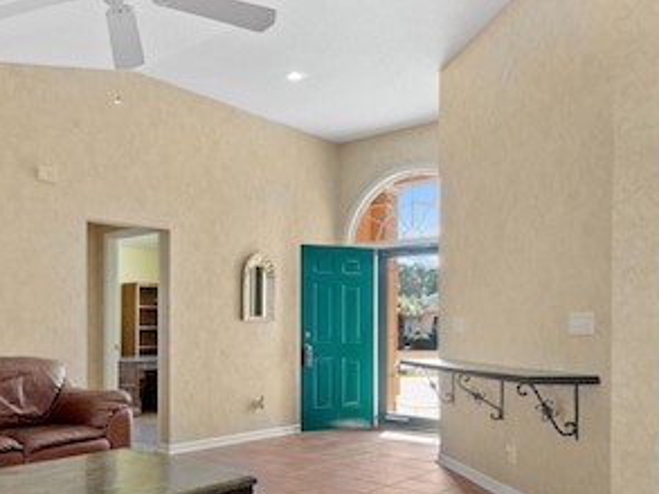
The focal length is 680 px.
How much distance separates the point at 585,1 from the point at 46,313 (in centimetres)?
388

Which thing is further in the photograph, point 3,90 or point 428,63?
point 428,63

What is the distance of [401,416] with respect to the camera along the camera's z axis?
25.6 feet

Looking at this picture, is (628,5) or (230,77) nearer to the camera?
(628,5)

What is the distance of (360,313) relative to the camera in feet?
25.4

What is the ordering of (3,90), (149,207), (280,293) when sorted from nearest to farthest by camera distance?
1. (3,90)
2. (149,207)
3. (280,293)

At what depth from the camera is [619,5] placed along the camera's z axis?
3928 mm

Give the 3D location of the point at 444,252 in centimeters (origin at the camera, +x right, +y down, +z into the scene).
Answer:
(86, 7, 585)

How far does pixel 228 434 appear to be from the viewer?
248 inches

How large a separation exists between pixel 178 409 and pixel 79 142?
2419mm

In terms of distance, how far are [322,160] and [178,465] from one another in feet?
17.7

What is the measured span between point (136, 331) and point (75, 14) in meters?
5.13

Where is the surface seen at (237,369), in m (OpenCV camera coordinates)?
(-0.90, 1.19, 6.49)

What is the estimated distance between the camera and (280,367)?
7.01 meters

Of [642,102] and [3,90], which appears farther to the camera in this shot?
[3,90]

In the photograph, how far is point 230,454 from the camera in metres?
5.77

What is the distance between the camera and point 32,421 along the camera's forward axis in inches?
164

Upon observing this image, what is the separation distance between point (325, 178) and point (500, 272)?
330 cm

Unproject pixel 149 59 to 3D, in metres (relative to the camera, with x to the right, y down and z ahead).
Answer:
(-1.39, -1.42, 5.23)

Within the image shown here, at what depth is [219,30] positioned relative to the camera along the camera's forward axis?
4751mm

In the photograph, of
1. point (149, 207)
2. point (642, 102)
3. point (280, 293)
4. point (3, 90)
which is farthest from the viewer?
point (280, 293)

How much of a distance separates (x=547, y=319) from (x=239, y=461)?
8.64ft

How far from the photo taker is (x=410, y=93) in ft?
21.7
